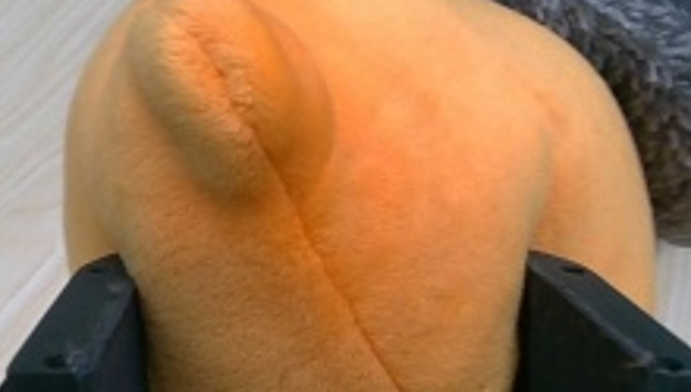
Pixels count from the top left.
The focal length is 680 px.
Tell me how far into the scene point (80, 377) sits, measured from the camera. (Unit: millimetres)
The depth is 63 mm.

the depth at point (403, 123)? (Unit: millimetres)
That's 83 mm.

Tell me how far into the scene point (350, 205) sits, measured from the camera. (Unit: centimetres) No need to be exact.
Its depth is about 8 cm.

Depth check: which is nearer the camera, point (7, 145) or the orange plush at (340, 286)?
The nearer one is the orange plush at (340, 286).

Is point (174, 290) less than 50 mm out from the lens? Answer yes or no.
no

